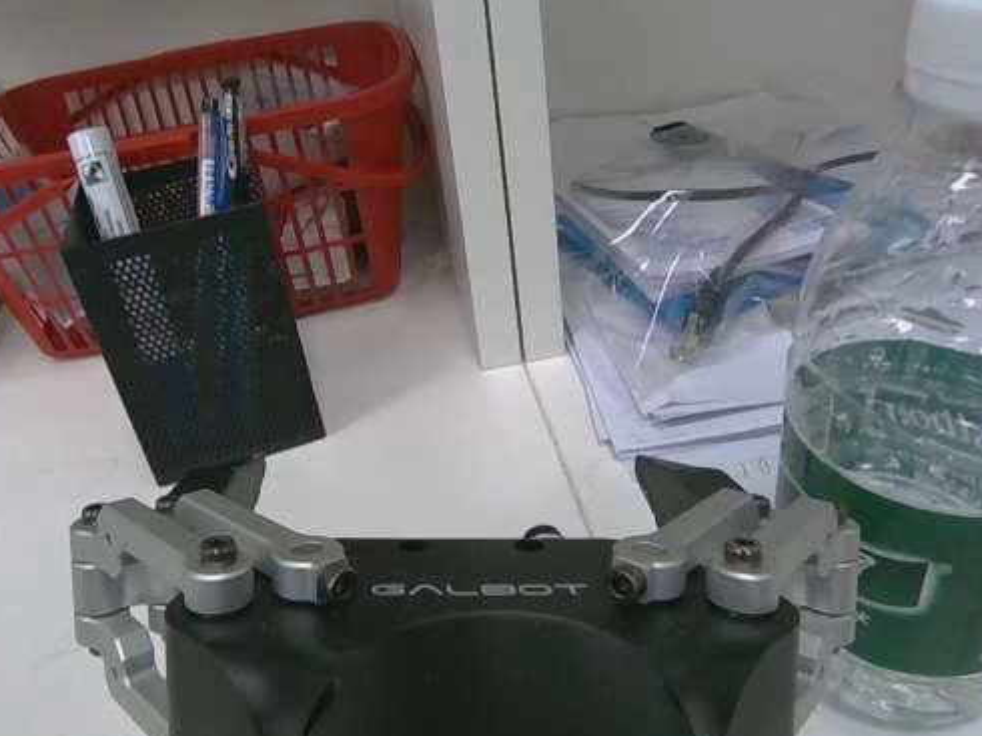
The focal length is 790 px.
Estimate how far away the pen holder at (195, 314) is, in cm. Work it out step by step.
Actual span ≈ 7.0 cm
Edges: (98, 342), (286, 289)
Span in the image = √((286 - 98)² + (342 - 289)²) = 195 px
Distance from the camera = focal length · actual span / span in the image = 790 · 7.0 / 195 = 28.4 cm
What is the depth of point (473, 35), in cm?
28.0
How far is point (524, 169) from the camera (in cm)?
30.8
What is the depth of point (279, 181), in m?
0.364
